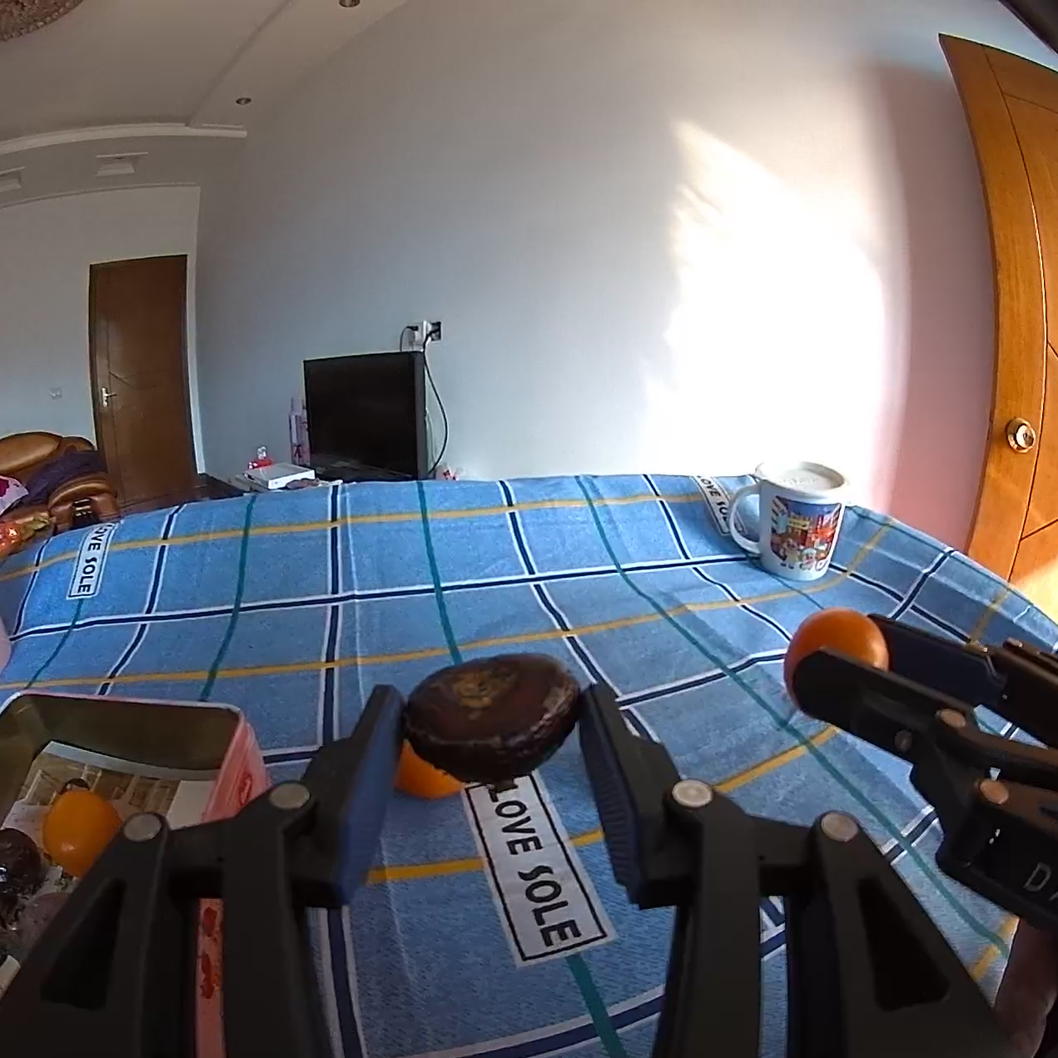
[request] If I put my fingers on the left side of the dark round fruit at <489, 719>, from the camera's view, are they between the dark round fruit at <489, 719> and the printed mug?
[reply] No
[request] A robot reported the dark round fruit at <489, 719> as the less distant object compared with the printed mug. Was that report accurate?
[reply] Yes
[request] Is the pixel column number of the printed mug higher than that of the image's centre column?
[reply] Yes
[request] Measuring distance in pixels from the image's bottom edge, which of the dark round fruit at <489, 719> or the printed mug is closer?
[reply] The dark round fruit
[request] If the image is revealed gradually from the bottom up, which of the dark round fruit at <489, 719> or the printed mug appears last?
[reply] The printed mug
